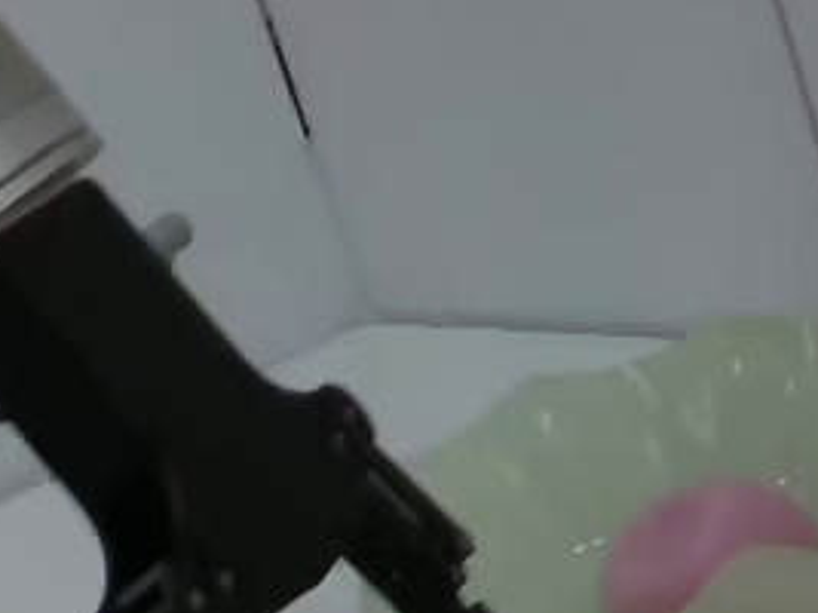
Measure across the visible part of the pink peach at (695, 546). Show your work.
True size ~ 5.9 cm
Endpoints: (604, 593), (787, 500)
Size in pixels = sqrt((787 - 604)**2 + (593 - 500)**2) = 205 px
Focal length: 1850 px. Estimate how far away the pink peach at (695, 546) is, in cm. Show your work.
Distance = focal length * true size / size in pixels = 1850 * 5.9 / 205 = 53.2 cm
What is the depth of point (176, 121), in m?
1.054
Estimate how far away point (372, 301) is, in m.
1.096
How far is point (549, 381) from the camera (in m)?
0.665
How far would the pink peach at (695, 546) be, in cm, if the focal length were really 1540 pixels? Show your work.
Distance = focal length * true size / size in pixels = 1540 * 5.9 / 205 = 44.3 cm
